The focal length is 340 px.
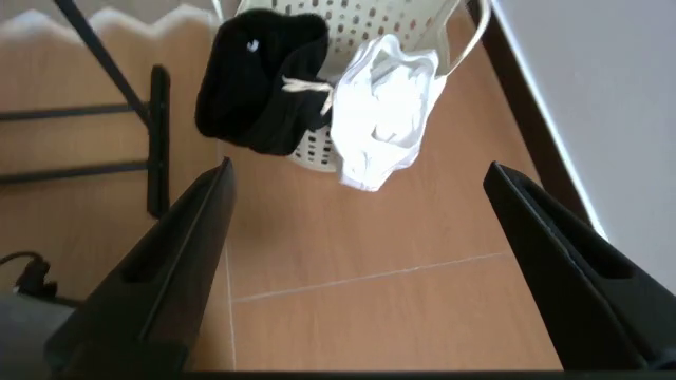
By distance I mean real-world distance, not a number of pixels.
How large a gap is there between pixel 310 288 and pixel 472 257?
38.5cm

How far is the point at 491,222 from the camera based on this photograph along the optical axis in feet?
2.75

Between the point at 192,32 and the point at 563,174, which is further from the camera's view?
the point at 192,32

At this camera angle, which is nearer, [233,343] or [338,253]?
[233,343]

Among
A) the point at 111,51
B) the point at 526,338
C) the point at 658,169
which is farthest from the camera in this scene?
the point at 111,51

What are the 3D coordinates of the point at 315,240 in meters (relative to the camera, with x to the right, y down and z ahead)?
(-0.046, 0.112, 0.770)

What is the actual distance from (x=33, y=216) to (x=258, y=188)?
472 millimetres

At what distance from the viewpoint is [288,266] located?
0.74m

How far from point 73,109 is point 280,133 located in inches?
25.24

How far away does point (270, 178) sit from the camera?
81.4cm

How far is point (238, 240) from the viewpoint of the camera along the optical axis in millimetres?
751

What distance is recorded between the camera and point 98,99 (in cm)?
84.3

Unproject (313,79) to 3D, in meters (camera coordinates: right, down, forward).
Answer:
(-0.033, -0.164, 0.508)

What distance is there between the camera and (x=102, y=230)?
725mm

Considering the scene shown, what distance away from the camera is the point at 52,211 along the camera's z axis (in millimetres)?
728

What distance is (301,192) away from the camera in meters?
0.81

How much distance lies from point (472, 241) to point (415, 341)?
0.888 feet

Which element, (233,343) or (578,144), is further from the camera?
(578,144)

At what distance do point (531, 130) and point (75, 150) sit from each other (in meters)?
1.14

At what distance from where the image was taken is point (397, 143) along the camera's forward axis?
509 millimetres

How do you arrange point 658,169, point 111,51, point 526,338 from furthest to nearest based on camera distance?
point 111,51
point 526,338
point 658,169

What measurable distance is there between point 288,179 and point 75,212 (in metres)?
0.46

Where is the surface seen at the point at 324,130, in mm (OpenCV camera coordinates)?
(-20, -108, 618)
